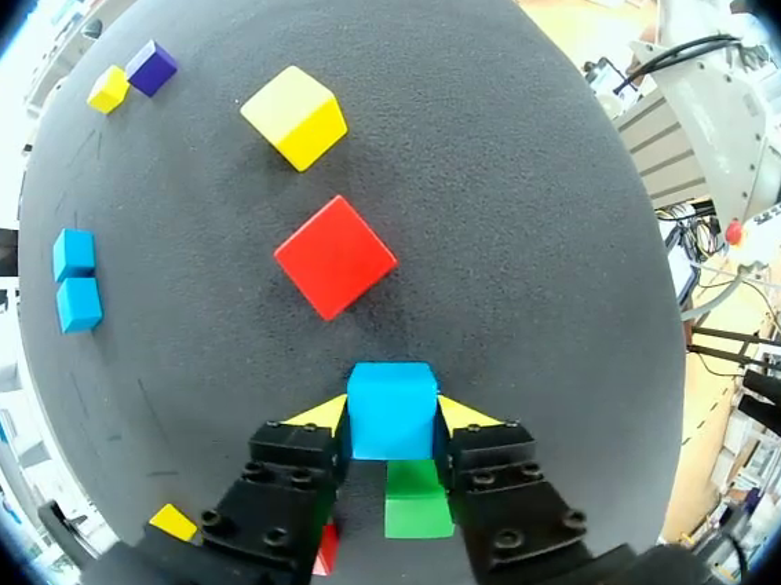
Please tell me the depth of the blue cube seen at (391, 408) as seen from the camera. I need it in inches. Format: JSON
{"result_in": 3.7}
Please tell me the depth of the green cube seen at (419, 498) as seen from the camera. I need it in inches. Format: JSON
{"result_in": 3.6}
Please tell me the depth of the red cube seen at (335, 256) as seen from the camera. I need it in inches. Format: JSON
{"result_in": 3.5}
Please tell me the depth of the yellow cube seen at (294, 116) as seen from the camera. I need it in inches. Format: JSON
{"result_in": 3.5}
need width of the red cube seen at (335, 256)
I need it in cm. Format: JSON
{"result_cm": 3.0}
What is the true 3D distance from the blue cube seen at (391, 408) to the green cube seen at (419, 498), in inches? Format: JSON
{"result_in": 1.6}
